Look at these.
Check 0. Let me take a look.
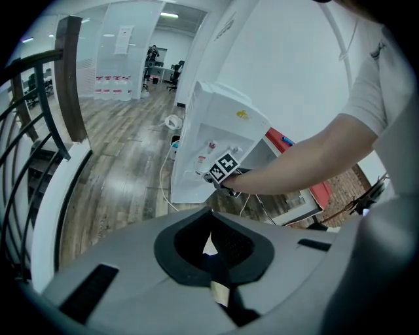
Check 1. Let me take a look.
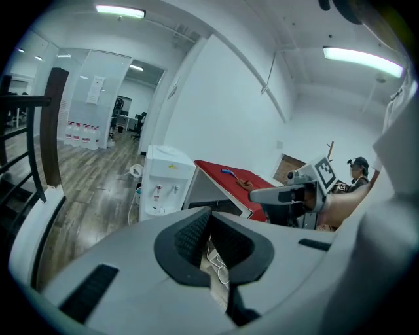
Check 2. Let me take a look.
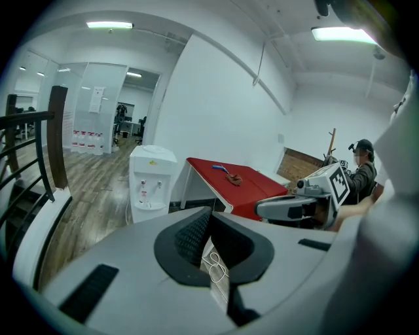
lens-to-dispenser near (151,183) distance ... 60.6 centimetres
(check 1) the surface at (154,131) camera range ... 203.6 centimetres
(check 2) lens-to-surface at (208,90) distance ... 91.3 centimetres
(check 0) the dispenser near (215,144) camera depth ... 37.4 centimetres
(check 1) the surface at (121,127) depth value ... 326.4 centimetres
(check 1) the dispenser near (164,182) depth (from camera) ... 55.7 centimetres
